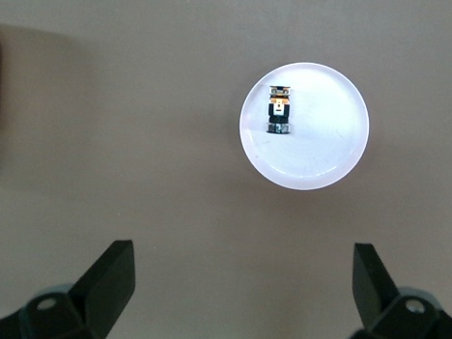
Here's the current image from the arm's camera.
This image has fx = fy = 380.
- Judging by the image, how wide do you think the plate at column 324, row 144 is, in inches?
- around 7.3 in
